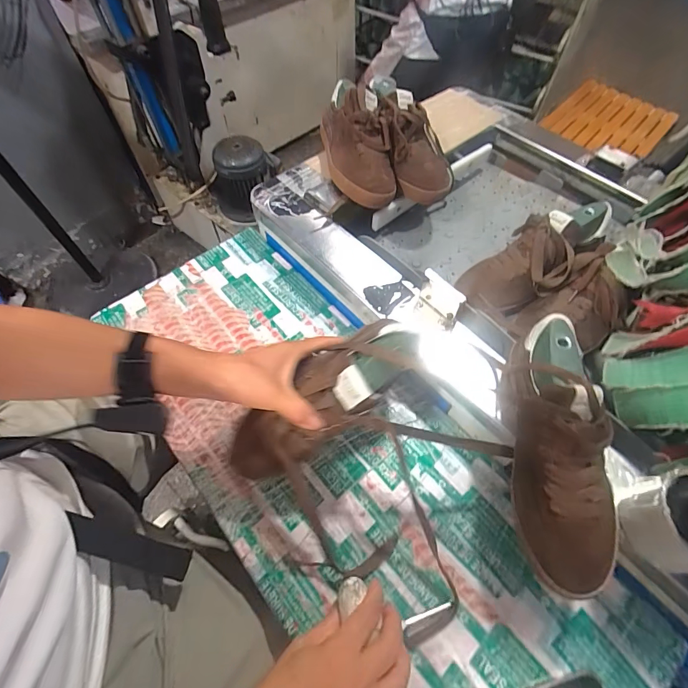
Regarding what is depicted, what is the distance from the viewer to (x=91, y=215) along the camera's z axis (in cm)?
152.9

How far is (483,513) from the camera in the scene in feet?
1.666

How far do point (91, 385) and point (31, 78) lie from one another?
135.5 cm

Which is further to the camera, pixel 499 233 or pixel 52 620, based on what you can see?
pixel 499 233

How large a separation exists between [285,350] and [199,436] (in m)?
0.198

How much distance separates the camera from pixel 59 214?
1.455m

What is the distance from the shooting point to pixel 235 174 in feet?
4.016

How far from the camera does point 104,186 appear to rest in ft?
4.946

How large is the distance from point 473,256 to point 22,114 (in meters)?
1.473

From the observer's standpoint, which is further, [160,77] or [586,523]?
[160,77]

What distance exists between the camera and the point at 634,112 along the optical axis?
102.5 cm

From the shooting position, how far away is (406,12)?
111.8 centimetres

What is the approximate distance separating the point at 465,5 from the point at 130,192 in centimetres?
137.4

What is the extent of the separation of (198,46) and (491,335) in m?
1.109

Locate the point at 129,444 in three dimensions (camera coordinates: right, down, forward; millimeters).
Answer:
(-305, 140, 577)

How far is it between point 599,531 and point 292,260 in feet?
1.840

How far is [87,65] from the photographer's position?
1.210m

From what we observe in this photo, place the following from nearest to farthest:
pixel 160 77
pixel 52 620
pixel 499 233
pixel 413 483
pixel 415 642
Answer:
1. pixel 52 620
2. pixel 415 642
3. pixel 413 483
4. pixel 499 233
5. pixel 160 77

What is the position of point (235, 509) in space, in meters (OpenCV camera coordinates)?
(-0.135, 0.205, 0.512)

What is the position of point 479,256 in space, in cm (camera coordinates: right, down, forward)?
(23.6, -15.6, 67.9)

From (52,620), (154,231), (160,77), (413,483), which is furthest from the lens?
(154,231)

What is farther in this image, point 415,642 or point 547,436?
point 415,642

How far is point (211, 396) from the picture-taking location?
0.438 m
